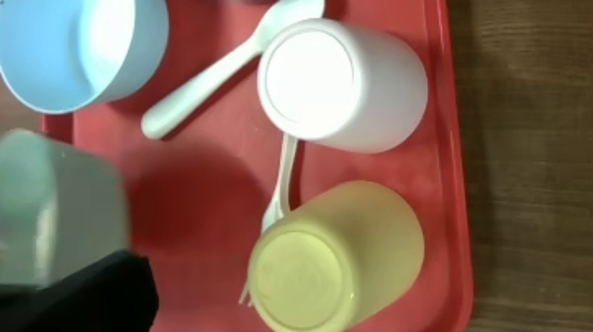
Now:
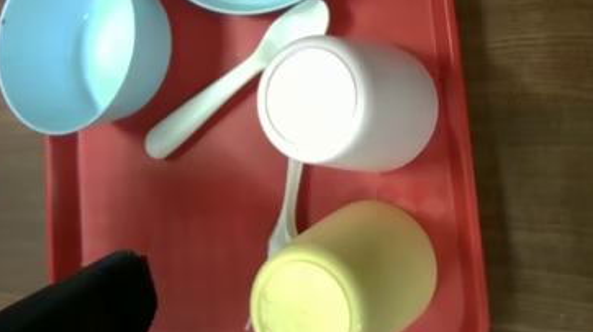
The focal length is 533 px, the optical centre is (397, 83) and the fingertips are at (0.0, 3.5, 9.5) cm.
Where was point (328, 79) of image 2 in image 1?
[327, 59]
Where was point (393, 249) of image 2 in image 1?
[384, 225]
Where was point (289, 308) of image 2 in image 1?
[286, 275]
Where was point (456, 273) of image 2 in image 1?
[442, 250]
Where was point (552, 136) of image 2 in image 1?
[535, 121]
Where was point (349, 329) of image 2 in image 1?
[342, 297]
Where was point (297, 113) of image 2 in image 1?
[297, 92]
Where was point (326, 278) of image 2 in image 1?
[322, 247]
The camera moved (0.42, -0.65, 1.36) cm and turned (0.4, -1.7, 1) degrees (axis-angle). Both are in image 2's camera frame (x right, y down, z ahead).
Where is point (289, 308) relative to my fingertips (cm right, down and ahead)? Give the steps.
Same point in image 1: (286, 275)
Lens distortion: small
Without the rotation = (286, 275) rotated by (-0.4, 1.7, -1) degrees = (306, 280)
Shift in y = 280 - 308 = -28 px
Pixels from centre = 280 - 83 = 197 px
Depth = (focal length * move down - pixels from centre * move ahead) / shift = (533 * (-0.65) - 197 * 1.36) / (-28) = (-346.45 - 267.92) / (-28) = -614.37 / (-28) = 21.9 cm
Right of the camera = (x - centre x) * depth / focal length = (289 - 397) * 21.9 / 533 = -4.4 cm
Down from the camera = (y - centre y) * depth / focal length = (308 - 83) * 21.9 / 533 = 9.2 cm
From the fingertips = (right, down, depth) - fingertips = (-4.4, 9.2, 21.9) - (0.0, 3.5, 9.5) = (-4.4, 5.7, 12.4) cm
Would the fingertips close on that exact spot? no
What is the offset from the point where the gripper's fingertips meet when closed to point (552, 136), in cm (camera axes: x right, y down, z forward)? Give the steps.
Same point in image 1: (535, 121)
Lens distortion: small
Without the rotation = (535, 121) rotated by (-0.4, 1.7, -1) degrees = (553, 122)
Shift in y = 122 - 136 = -14 px
Pixels from centre = 122 - 83 = 39 px
Depth = (focal length * move down - pixels from centre * move ahead) / shift = (533 * (-0.65) - 39 * 1.36) / (-14) = (-346.45 - 53.04) / (-14) = -399.49 / (-14) = 28.5 cm
Right of the camera = (x - centre x) * depth / focal length = (552 - 397) * 28.5 / 533 = 8.3 cm
Down from the camera = (y - centre y) * depth / focal length = (136 - 83) * 28.5 / 533 = 2.8 cm
From the fingertips = (right, down, depth) - fingertips = (8.3, 2.8, 28.5) - (0.0, 3.5, 9.5) = (8.3, -0.7, 19.0) cm
Would the fingertips close on that exact spot? no
